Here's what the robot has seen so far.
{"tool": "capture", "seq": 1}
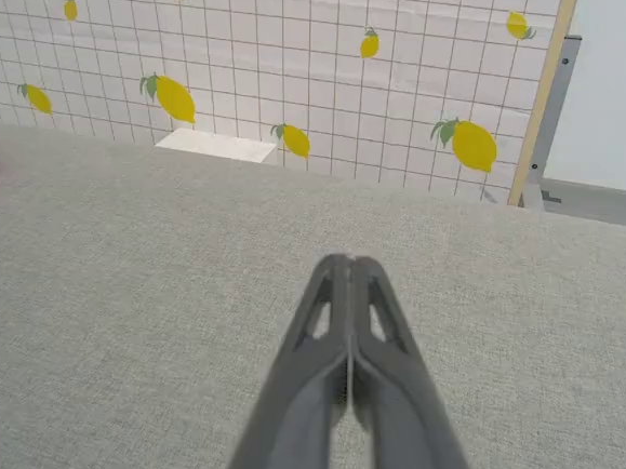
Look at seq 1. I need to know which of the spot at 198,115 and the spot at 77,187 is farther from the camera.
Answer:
It would be the spot at 198,115.
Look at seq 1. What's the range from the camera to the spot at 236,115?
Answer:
The camera is 103.5 centimetres from the spot at 236,115.
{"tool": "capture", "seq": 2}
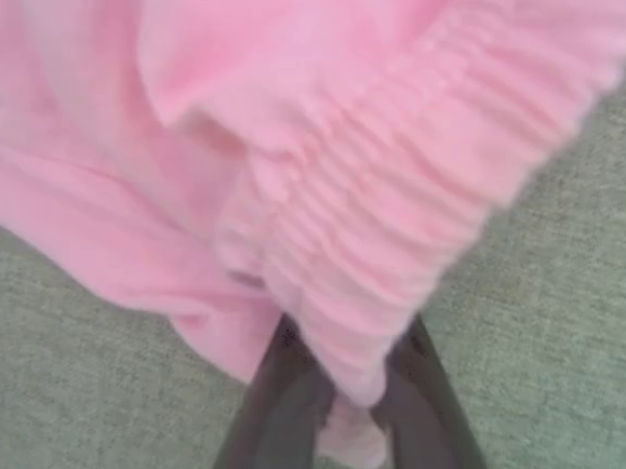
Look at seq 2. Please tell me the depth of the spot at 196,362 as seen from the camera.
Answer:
Roughly 11.1 centimetres.
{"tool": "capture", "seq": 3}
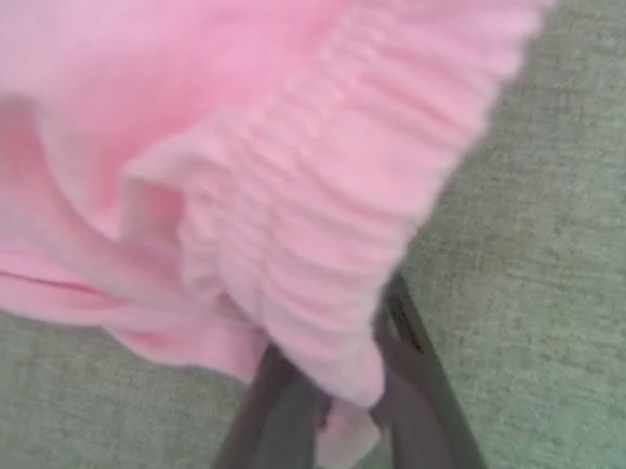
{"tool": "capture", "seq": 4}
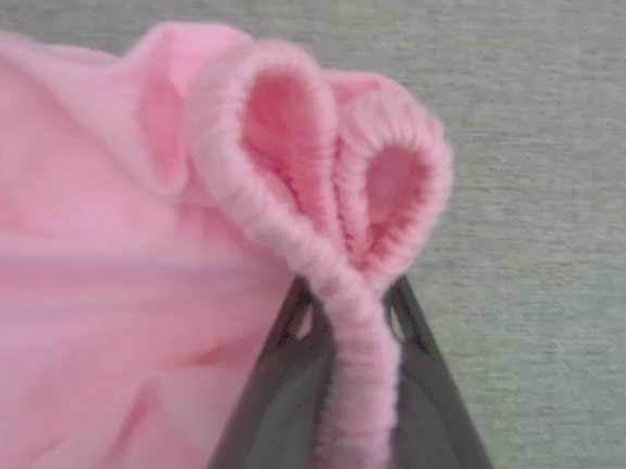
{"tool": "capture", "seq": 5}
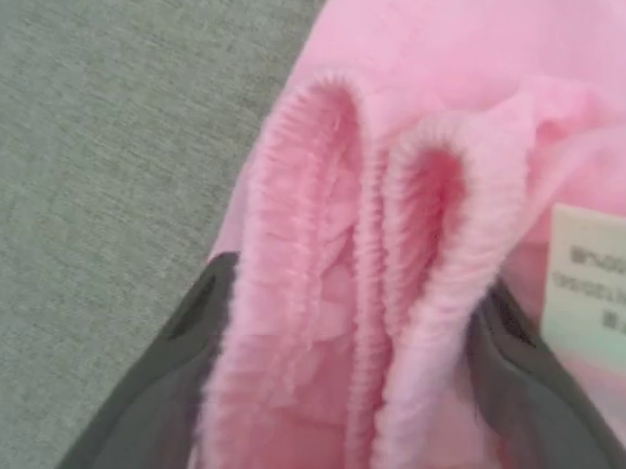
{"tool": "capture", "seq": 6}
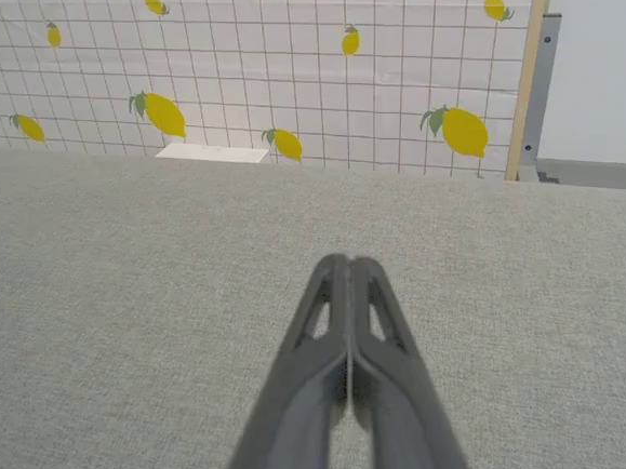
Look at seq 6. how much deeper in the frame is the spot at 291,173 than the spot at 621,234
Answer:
Approximately 10.6 centimetres.
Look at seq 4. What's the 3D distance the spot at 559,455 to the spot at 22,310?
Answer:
Around 12.6 centimetres, point to point.
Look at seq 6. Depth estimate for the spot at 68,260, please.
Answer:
Close to 37.2 centimetres.
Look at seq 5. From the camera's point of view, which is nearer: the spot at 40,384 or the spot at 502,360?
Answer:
Looks like the spot at 502,360.
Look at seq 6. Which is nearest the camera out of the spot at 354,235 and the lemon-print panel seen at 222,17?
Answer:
Should be the spot at 354,235.
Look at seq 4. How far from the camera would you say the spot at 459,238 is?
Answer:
About 12.0 centimetres.
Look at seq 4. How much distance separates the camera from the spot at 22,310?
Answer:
11.9 centimetres.
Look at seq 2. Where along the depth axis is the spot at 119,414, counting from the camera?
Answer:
Maybe 11.5 centimetres.
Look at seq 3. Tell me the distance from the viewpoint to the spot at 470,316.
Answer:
Around 9.3 centimetres.
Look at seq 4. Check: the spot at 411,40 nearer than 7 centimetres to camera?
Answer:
Nope
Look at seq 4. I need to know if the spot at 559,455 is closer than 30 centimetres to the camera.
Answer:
Yep
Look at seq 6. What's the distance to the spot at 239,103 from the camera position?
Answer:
Roughly 100.9 centimetres.
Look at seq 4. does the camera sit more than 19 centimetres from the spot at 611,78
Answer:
Nope
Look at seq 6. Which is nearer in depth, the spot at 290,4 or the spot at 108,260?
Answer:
The nearer one is the spot at 108,260.
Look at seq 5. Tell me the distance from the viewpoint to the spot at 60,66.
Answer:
Estimated at 14.0 centimetres.
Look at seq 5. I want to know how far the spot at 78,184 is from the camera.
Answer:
Depth: 13.9 centimetres.
